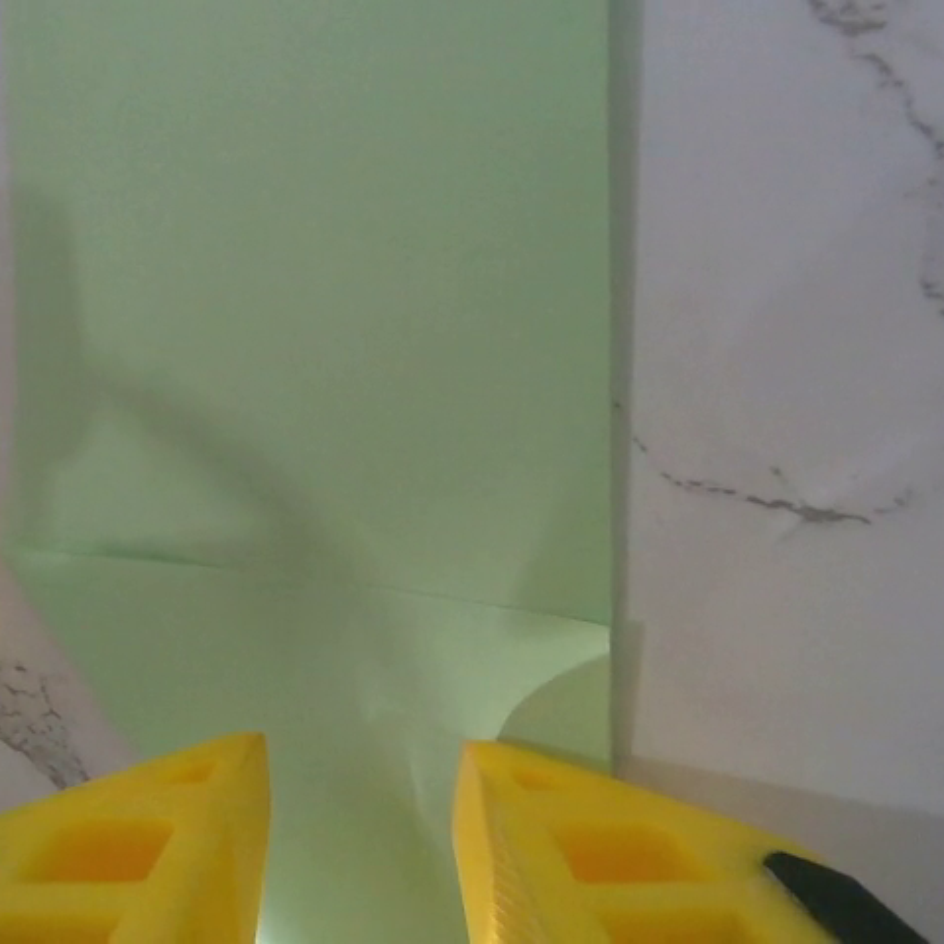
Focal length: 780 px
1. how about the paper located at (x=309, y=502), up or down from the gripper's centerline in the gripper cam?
up
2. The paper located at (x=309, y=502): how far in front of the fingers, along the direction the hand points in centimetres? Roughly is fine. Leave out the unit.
2
